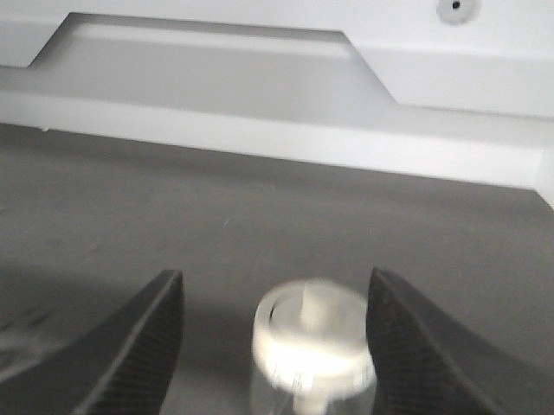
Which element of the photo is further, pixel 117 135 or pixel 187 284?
pixel 117 135

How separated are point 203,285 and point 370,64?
469 millimetres

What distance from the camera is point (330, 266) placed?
47.2 centimetres

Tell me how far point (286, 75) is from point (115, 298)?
0.496 meters

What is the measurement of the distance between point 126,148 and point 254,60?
0.296 metres

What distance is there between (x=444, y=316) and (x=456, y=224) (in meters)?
0.543

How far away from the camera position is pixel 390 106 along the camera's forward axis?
0.730 metres

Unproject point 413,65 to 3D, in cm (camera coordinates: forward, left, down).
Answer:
(68.7, -21.2, -20.6)

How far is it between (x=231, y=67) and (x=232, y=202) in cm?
28.8

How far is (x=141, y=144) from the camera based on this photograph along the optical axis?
2.753ft

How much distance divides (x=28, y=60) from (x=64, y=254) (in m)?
0.564

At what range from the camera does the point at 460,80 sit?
680 mm

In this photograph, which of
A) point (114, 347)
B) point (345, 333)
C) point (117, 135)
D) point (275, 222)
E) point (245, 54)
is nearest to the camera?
point (114, 347)

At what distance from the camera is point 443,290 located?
445 mm

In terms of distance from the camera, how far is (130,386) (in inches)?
3.00

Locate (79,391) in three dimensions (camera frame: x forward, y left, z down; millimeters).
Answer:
(61, 29, 29)

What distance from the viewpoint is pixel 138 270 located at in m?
0.444

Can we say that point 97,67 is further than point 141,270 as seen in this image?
Yes

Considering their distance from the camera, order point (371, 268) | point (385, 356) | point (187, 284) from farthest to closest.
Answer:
point (371, 268)
point (187, 284)
point (385, 356)

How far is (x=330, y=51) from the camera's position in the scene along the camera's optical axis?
0.718 metres

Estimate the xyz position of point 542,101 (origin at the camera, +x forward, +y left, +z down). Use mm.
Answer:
(668, -405, -143)

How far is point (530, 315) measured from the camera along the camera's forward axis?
418 mm

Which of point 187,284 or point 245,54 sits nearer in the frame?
point 187,284
